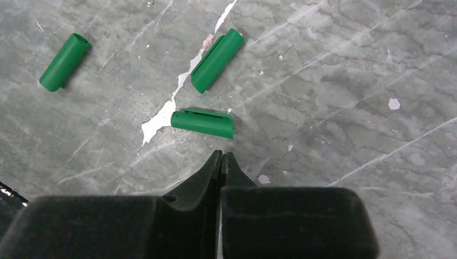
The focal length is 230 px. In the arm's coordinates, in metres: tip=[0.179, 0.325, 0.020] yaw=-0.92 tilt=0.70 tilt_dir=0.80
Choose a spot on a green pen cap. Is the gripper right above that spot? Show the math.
Green pen cap: pixel (229, 42)
Going straight down, the gripper lands at: (226, 152)
Offset right in the image: about 0.004 m
Offset up in the image: about 0.070 m
Image right, in the arm's axes = (cos(yaw), sin(yaw)) = (cos(-0.92), sin(-0.92)) = (0.606, -0.796)
Image up, in the arm's axes = (-sin(yaw), cos(yaw)) = (0.796, 0.606)
Move = offset right * image right + offset up * image up = 0.004 * (0.606, -0.796) + 0.070 * (0.796, 0.606) = (0.058, 0.039) m
Goal = tip + move = (0.179, 0.325) + (0.058, 0.039) = (0.237, 0.364) m
Length of the move = sqrt(0.058^2 + 0.039^2) = 0.070 m
Lined up (within 0.02 m)? 0.070 >= 0.02, so no
